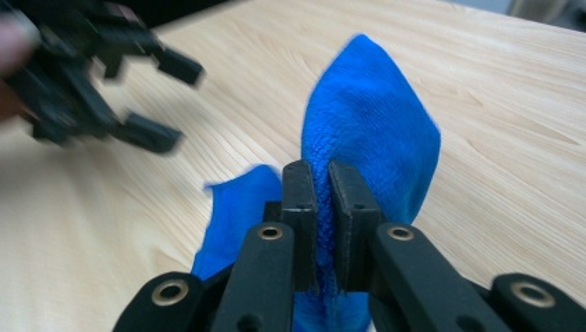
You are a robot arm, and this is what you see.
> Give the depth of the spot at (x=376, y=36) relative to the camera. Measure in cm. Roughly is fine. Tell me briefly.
I'd say 37 centimetres.
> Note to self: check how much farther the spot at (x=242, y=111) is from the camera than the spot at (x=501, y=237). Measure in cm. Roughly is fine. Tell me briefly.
Close to 11 centimetres.
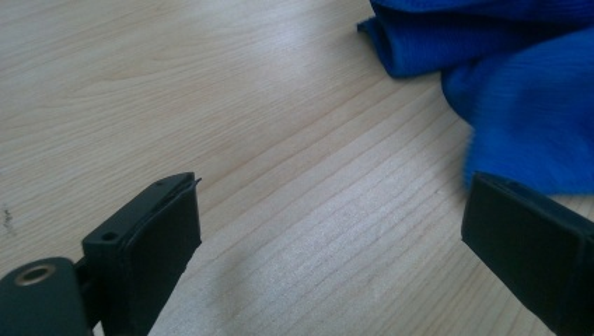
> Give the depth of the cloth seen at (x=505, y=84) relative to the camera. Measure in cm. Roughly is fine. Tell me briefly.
I'd say 15 centimetres.
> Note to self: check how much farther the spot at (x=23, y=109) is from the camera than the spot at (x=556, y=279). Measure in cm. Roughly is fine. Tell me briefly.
Close to 11 centimetres.
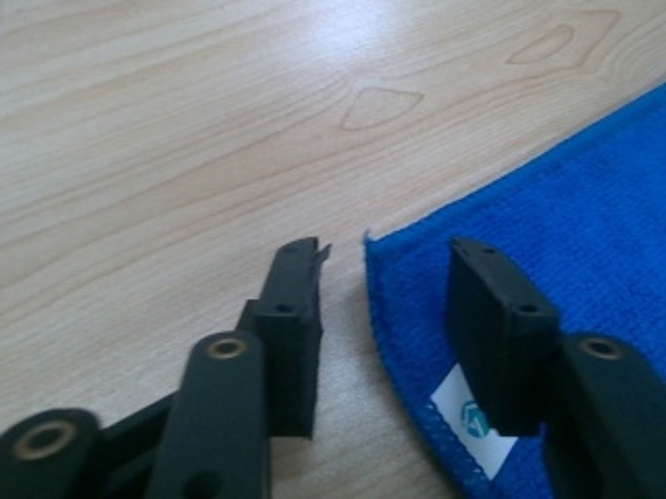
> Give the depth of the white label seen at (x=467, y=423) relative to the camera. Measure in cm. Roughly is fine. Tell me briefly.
I'd say 9 centimetres.
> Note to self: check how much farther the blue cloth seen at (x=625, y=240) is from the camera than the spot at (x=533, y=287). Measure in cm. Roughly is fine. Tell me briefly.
Close to 3 centimetres.
